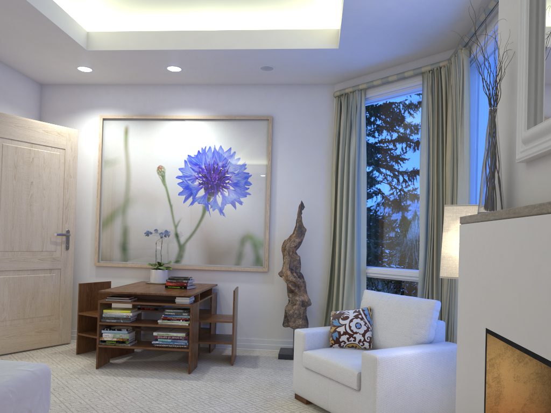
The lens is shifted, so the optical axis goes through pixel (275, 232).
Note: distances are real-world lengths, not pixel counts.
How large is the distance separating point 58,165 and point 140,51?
4.44 feet

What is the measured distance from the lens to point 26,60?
4.06 m

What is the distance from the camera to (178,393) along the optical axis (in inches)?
123

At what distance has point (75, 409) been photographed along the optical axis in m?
2.80

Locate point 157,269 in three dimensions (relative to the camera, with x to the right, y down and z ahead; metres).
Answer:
(-1.08, 0.34, 4.36)

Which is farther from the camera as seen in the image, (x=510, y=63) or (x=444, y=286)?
(x=444, y=286)

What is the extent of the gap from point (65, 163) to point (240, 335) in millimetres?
2280

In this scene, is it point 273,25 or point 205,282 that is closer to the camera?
point 273,25

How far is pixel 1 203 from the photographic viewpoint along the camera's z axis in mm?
3949

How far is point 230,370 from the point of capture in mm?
3736

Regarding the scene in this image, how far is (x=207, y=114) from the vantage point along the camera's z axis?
14.9 feet

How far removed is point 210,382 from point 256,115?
246 cm

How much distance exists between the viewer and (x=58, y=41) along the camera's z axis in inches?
143

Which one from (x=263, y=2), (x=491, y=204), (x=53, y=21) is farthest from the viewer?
(x=263, y=2)

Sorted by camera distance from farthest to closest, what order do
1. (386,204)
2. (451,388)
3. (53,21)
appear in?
(386,204)
(53,21)
(451,388)

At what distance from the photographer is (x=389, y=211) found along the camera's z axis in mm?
4038

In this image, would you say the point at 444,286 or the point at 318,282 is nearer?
the point at 444,286

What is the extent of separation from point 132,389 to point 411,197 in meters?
2.56

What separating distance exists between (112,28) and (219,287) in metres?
2.42

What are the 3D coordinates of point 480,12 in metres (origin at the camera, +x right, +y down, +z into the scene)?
(1.29, -1.38, 3.00)

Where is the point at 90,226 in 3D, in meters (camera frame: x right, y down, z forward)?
(-1.80, -0.05, 4.63)

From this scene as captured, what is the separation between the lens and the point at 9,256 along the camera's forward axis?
158 inches

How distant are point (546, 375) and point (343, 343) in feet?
5.43
